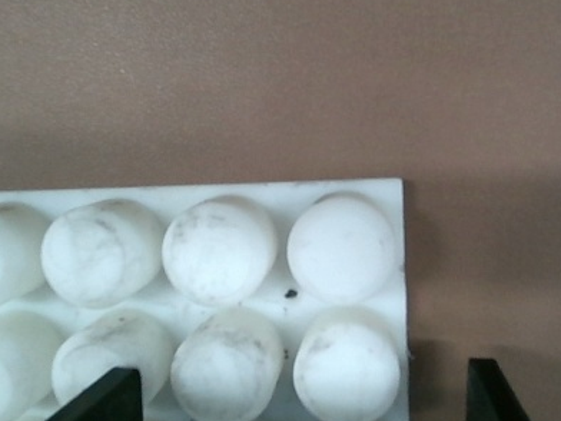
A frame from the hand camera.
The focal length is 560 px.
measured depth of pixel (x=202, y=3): 0.154 metres
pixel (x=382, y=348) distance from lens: 0.140 metres
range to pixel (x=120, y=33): 0.160 metres
